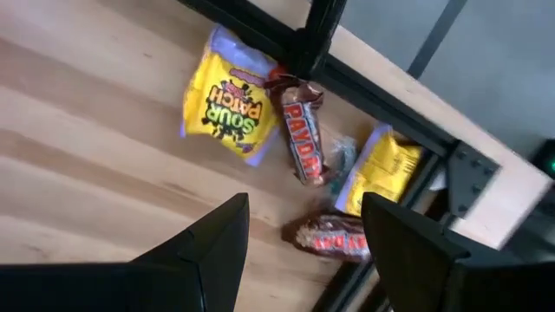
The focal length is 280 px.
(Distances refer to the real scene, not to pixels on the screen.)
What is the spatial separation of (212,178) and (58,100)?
0.367ft

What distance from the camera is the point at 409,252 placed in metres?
0.073

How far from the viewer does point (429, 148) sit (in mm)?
239

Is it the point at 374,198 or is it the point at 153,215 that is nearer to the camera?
the point at 374,198

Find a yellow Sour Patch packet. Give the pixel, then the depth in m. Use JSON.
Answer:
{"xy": [227, 103], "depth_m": 0.188}

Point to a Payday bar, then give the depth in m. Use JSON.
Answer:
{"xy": [302, 138], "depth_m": 0.195}

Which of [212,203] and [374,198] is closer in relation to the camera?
[374,198]

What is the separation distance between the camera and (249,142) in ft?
0.673

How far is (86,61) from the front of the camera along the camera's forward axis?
176 millimetres

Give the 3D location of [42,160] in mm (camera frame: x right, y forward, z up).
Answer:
(-163, 188, -3)

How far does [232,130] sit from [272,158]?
47mm

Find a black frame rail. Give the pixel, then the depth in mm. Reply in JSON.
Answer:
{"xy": [364, 87], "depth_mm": 209}

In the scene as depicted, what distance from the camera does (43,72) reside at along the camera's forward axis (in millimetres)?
173

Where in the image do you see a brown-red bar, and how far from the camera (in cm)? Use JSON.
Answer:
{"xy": [334, 236], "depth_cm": 23.6}

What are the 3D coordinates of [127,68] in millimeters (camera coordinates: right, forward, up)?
(-101, 183, 57)

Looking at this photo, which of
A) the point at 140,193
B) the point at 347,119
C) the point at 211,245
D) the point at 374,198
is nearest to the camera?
the point at 211,245

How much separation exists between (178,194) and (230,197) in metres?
0.040

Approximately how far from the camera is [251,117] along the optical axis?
198mm

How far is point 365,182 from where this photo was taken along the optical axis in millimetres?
227

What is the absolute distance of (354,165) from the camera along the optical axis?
23.4 cm

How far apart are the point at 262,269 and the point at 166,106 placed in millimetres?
167
